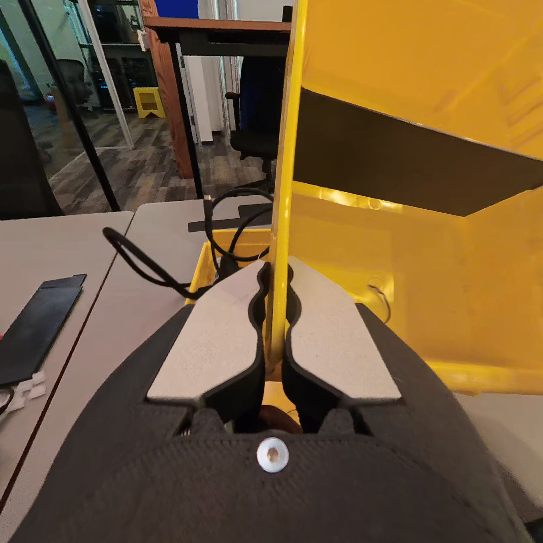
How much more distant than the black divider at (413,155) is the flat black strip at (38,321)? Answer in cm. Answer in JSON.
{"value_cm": 23.7}
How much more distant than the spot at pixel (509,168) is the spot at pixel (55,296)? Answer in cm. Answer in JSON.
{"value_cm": 28.1}
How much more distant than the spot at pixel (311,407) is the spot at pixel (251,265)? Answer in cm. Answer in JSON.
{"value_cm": 4.7}
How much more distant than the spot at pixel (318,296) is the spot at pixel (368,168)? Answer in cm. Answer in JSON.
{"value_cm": 9.3}
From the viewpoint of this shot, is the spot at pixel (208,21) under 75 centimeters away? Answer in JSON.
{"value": false}
